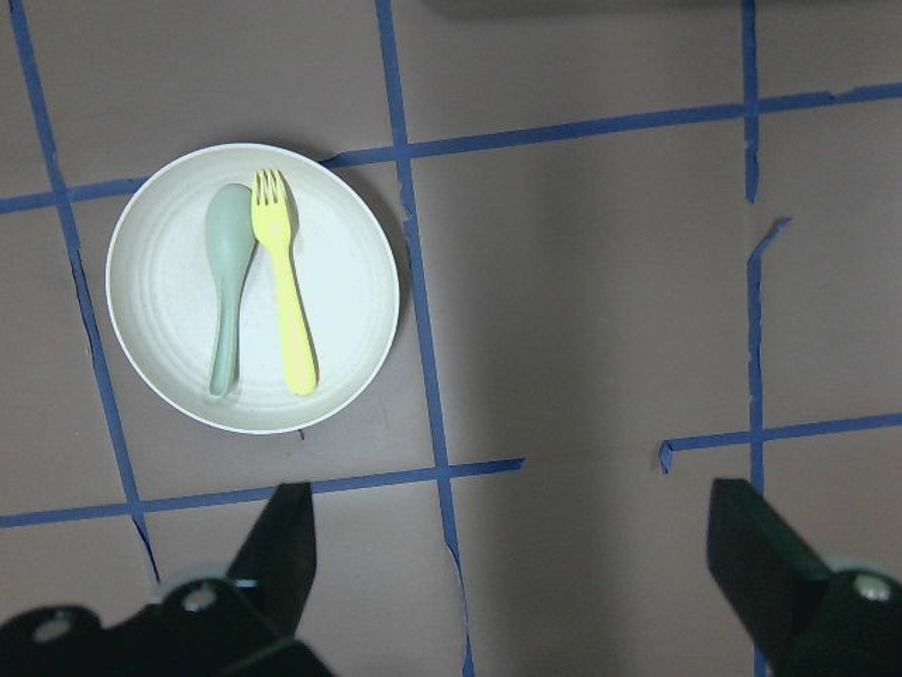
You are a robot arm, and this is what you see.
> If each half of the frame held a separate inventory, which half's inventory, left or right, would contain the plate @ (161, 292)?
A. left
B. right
A.
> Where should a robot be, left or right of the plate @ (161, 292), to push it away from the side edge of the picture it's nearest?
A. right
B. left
B.
